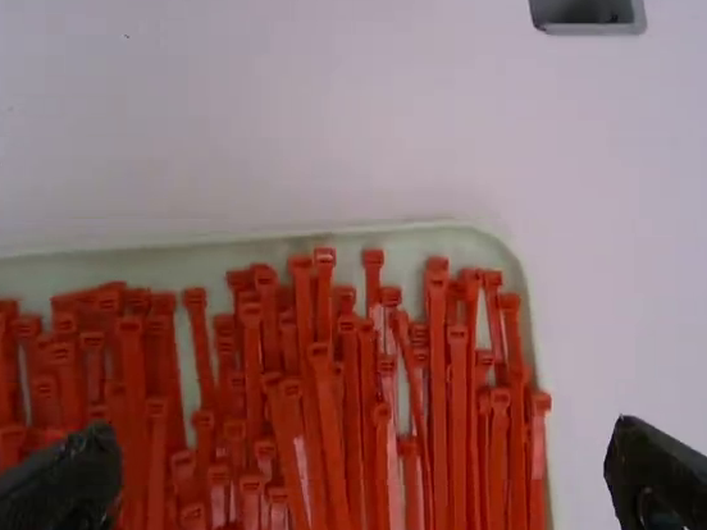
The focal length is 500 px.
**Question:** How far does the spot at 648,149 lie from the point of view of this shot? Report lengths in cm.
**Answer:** about 25.9 centimeters

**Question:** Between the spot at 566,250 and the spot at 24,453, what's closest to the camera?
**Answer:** the spot at 24,453

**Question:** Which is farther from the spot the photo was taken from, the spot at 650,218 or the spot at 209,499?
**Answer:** the spot at 650,218

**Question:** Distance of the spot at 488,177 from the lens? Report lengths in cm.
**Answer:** about 24.4 centimeters

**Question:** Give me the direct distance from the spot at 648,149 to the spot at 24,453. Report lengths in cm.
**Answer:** about 31.9 centimeters

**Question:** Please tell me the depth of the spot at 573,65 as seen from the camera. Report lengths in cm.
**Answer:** about 25.7 centimeters

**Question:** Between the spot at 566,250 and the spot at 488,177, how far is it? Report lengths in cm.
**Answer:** about 5.4 centimeters

